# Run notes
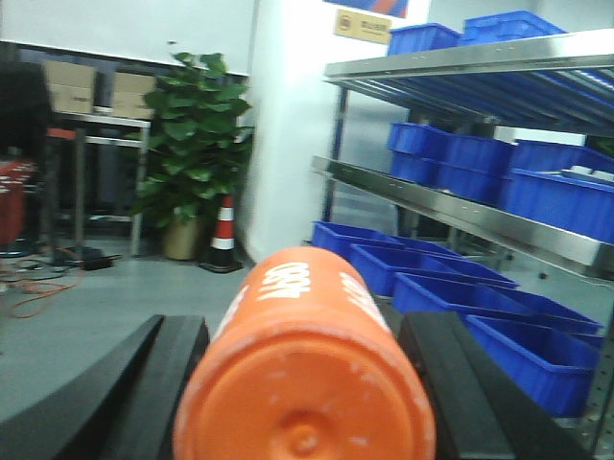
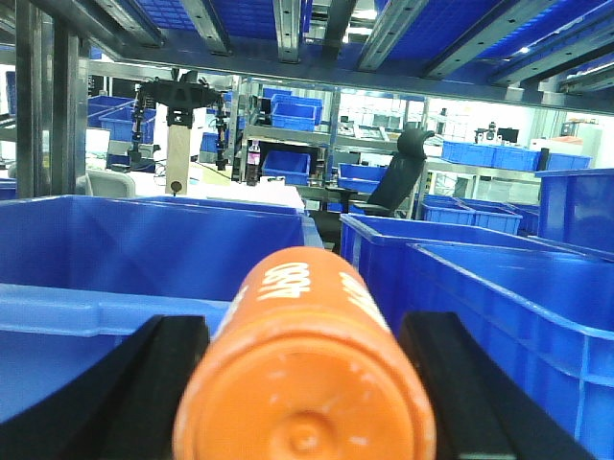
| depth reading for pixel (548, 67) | 87cm |
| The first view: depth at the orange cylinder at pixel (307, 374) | 8cm |
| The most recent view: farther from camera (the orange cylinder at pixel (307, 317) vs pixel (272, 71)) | pixel (272, 71) |
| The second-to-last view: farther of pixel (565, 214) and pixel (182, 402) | pixel (565, 214) |
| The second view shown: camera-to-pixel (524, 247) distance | 94cm |
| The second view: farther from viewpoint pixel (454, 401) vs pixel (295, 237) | pixel (295, 237) |
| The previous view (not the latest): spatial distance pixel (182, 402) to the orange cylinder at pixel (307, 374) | 2cm |
